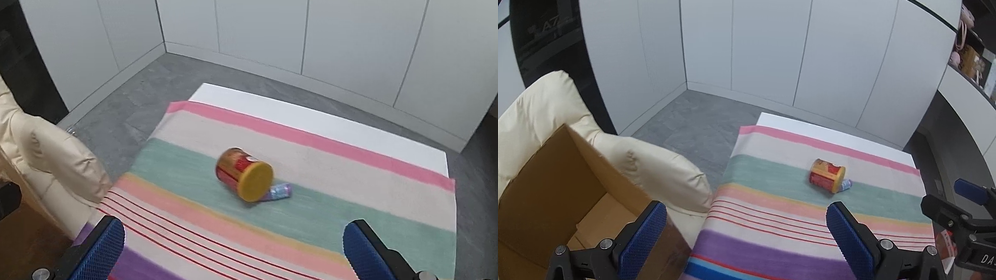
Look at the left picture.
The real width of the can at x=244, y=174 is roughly 2.0 inches.
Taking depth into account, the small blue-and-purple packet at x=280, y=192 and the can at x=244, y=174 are 2.8 inches apart.
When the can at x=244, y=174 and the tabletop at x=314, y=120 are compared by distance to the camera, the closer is the can.
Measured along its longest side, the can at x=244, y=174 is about 3.3 inches.
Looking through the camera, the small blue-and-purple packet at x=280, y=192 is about 14.2 inches away.
